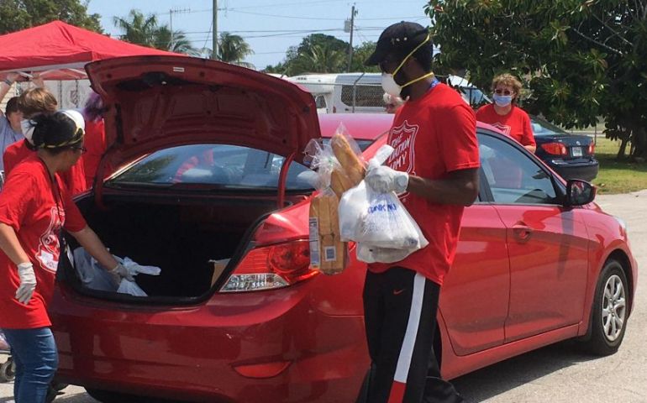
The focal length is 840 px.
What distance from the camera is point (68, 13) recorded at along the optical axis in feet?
127

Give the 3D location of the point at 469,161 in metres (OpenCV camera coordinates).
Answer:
(0.55, -0.15, 3.18)

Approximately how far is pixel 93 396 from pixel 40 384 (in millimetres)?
932

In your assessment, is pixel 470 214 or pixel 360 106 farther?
pixel 360 106

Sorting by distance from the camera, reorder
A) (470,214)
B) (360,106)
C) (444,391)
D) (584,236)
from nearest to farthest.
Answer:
(444,391) → (470,214) → (584,236) → (360,106)

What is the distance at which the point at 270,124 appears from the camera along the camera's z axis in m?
4.39

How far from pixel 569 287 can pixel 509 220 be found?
785 millimetres

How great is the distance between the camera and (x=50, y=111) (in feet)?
15.6

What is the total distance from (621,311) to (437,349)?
85.1 inches

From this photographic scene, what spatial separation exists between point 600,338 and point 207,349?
304cm

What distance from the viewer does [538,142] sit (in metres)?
14.8

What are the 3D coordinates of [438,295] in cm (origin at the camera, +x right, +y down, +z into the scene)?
(45, 37, 331)

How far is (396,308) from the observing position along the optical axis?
323 cm

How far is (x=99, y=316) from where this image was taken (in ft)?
12.7

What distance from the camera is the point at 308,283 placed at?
12.0 feet

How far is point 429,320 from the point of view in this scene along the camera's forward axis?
328cm

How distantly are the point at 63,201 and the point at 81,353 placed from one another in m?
0.73

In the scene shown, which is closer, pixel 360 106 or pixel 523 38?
pixel 523 38

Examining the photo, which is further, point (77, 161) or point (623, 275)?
point (623, 275)

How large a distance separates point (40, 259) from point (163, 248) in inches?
51.8

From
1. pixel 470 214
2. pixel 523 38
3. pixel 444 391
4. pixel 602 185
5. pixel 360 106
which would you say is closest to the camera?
pixel 444 391

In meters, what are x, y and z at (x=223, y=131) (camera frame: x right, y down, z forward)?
(-0.54, -0.38, 4.57)

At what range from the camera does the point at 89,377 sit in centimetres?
392
